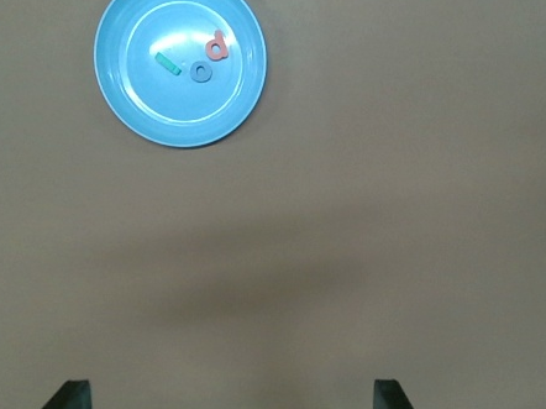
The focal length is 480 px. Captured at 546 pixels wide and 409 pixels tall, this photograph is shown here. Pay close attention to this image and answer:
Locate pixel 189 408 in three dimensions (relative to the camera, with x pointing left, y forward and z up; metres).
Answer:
(0.119, 0.674, -0.290)

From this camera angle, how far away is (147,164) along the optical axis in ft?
1.965

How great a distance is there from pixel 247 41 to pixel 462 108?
11.20 inches

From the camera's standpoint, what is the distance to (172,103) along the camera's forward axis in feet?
1.899

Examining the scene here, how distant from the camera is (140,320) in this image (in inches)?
25.22

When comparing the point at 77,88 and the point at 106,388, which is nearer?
the point at 77,88

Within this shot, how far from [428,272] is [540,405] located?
11.34 inches

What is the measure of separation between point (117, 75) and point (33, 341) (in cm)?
37.3

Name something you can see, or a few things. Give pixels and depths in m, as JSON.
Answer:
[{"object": "blue plate", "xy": [162, 105], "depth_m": 0.578}]

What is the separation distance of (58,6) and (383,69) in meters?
0.395

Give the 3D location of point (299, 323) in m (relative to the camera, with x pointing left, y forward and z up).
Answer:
(-0.036, 0.658, -0.163)

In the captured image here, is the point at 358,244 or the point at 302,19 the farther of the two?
the point at 358,244

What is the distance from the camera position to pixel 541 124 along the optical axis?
0.625m

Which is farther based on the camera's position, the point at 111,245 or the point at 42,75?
the point at 111,245

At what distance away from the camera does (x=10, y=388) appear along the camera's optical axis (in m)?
0.648

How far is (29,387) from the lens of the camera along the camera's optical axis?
25.56 inches

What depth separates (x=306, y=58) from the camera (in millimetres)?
587

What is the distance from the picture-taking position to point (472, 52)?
1.968 feet
